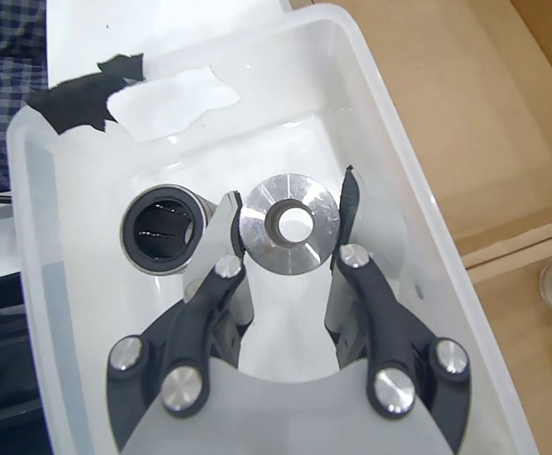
- The metal disc at pixel (290, 261) or point (29, 395), farther from camera?
- Looks like point (29, 395).
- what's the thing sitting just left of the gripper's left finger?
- it's a hollow cylindrical part with a black rim and a dark inside.
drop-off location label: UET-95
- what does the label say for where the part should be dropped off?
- the drop-off label says UET-95.
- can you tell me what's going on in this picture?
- a robot gripper is holding its two fingers around a shiny metal ring inside a white plastic bin, with another round hollow part next to it.
- What's the distance from my viewpoint to point (532, 187) in centimeters? Roughly is fine.
- The camera is 20 centimeters from point (532, 187).
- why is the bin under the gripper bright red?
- it's not red, it's whitish and translucent.
